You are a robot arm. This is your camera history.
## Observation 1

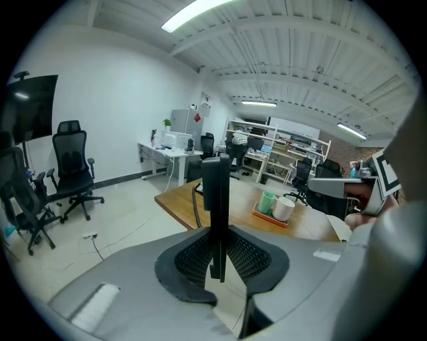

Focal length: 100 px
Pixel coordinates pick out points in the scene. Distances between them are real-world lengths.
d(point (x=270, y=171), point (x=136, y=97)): 13.4 feet.
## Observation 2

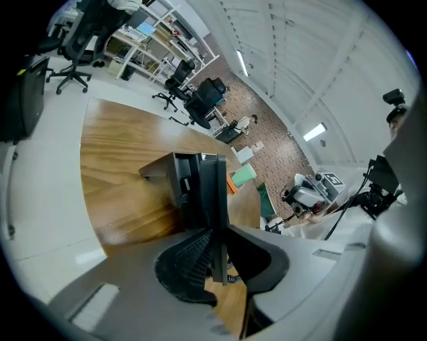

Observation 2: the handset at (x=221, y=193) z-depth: 0.3 feet.
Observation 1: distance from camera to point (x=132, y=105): 3.9 feet.
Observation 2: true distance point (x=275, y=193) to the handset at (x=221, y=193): 11.6 feet.
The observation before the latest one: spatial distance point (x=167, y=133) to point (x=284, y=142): 10.5 feet.
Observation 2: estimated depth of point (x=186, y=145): 1.0 feet.
